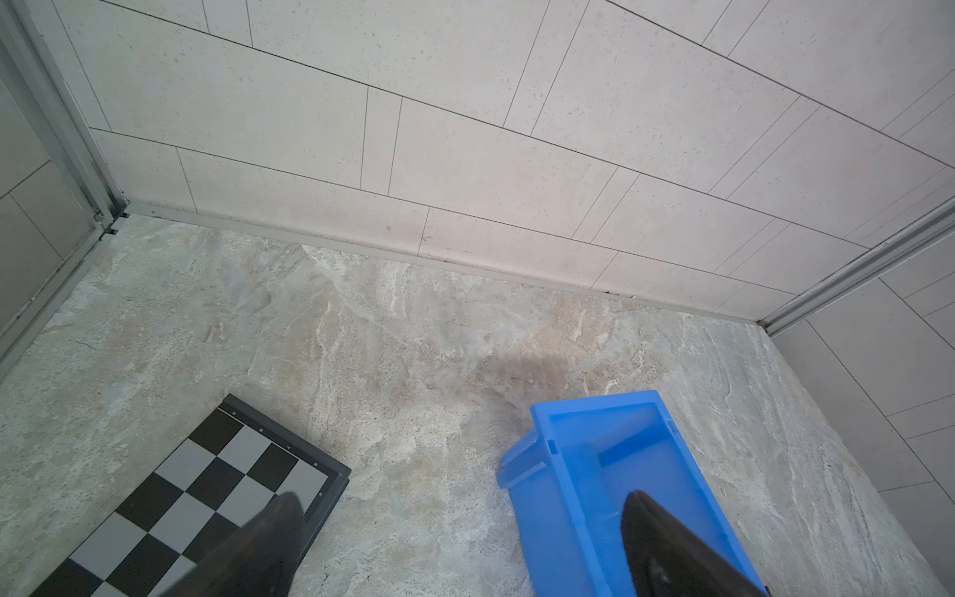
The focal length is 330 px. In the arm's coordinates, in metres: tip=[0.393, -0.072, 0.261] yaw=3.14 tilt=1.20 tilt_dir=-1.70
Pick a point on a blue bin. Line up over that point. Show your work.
Blue bin: at (605, 446)
Spot straight below the gripper: (376, 575)
Error right in the image ≈ 0.237 m
Error up in the image ≈ 0.113 m
Image right, in the arm's axes = (cos(yaw), sin(yaw)) = (cos(3.14), sin(3.14)) = (-1.000, 0.002)
Image up, in the arm's axes = (-sin(yaw), cos(yaw)) = (-0.002, -1.000)
Move = error right × image right + error up × image up = 0.237 × (-1.000, 0.002) + 0.113 × (-0.002, -1.000) = (-0.237, -0.113) m
Goal = tip + move = (0.393, -0.072) + (-0.237, -0.113) = (0.156, -0.185) m
Distance to move = √((-0.237)² + (-0.113)²) = 0.263 m
Lined up already (within 0.02 m)? 0.263 ≥ 0.02, so no
